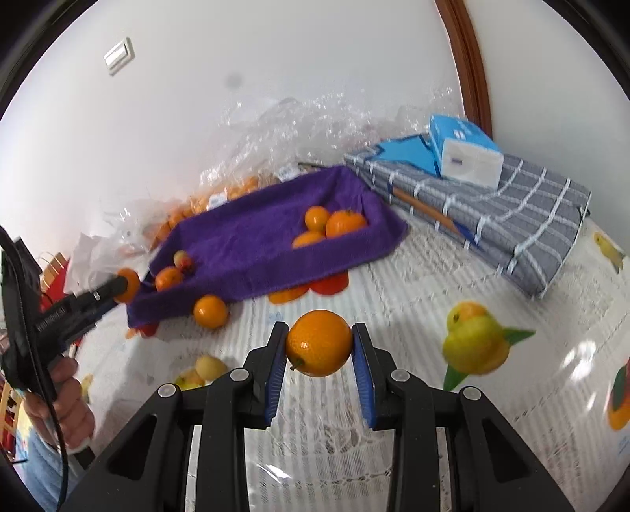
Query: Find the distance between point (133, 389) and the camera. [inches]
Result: about 7.3 inches
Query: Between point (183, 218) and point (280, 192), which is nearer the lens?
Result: point (280, 192)
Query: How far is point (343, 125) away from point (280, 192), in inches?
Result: about 8.5 inches
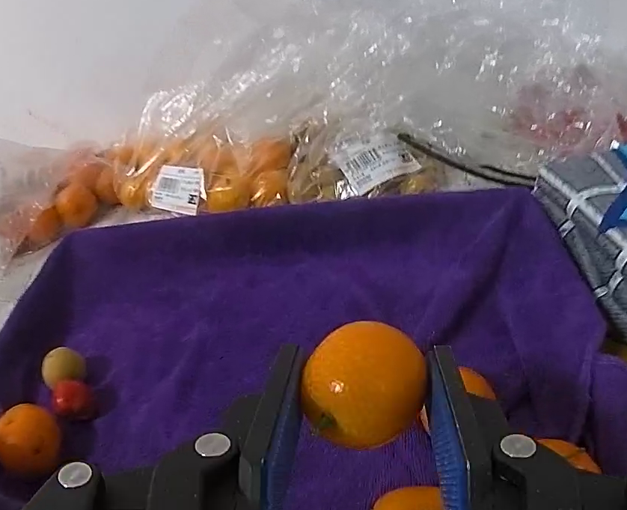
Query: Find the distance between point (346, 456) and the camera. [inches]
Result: about 7.2 inches
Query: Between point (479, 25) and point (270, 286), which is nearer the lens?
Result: point (270, 286)
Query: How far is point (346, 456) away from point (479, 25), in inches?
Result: about 12.9 inches
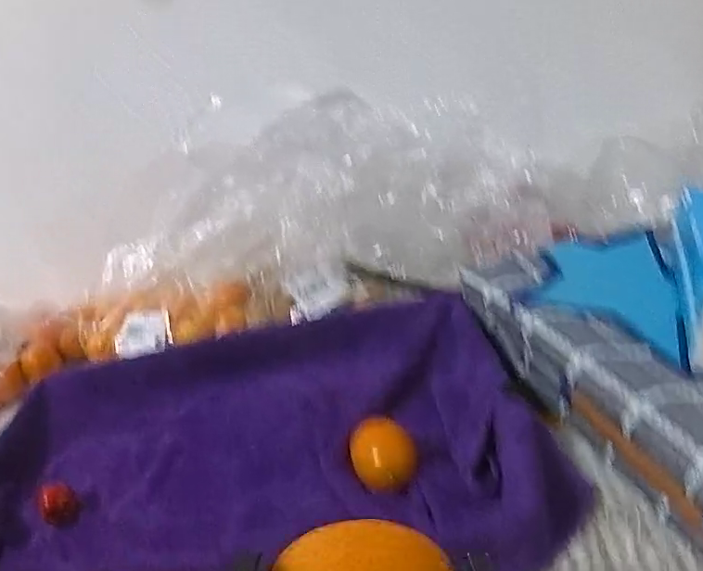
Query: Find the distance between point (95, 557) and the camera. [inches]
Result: about 10.2 inches
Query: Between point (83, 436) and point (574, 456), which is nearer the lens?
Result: point (574, 456)
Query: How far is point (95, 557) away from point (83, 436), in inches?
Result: about 5.1 inches
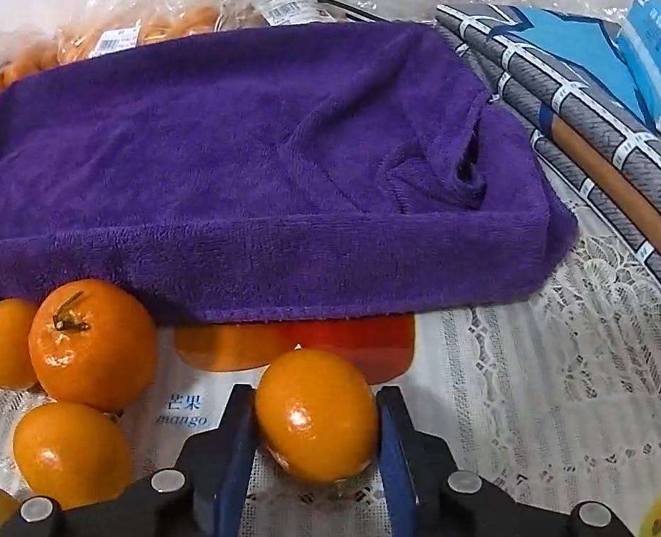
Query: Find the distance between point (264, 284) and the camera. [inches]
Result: about 5.3 inches
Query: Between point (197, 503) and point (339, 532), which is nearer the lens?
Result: point (197, 503)
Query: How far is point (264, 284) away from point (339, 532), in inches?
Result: about 3.0 inches
